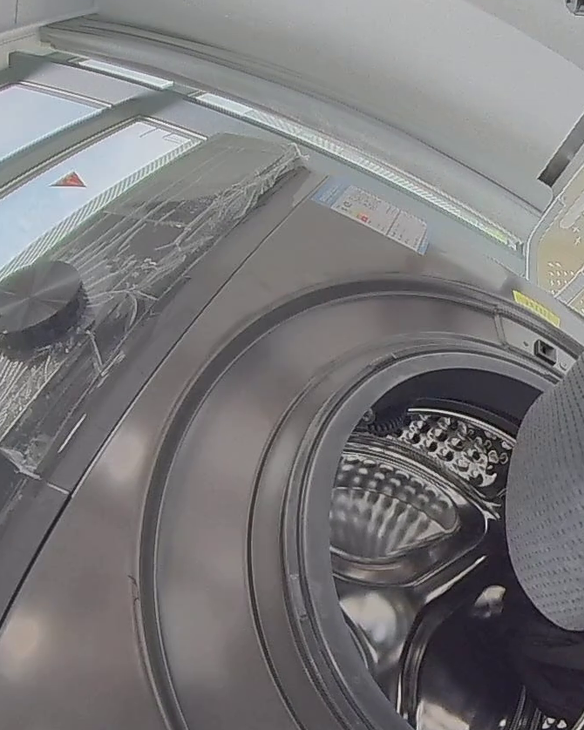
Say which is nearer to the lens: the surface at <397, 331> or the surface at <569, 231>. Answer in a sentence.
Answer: The surface at <397, 331> and the surface at <569, 231> differ in depth, and the closer of them is the surface at <397, 331>.
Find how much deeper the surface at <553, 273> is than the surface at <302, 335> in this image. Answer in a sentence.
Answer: The surface at <553, 273> is more remote from the camera than the surface at <302, 335> by 60.0 centimeters.
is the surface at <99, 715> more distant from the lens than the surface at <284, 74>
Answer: no
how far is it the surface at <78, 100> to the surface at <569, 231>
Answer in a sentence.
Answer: The surface at <78, 100> and the surface at <569, 231> are 225.6 centimeters apart.
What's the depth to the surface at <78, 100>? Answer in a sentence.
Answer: The range from the camera to the surface at <78, 100> is 206.9 centimeters.
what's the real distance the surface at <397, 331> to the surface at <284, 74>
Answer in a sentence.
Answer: The distance from the surface at <397, 331> to the surface at <284, 74> is 226.5 centimeters.
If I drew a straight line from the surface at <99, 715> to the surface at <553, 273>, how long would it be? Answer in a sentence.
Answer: In the real scene, the surface at <99, 715> and the surface at <553, 273> are separated by 106.2 centimeters, point to point.
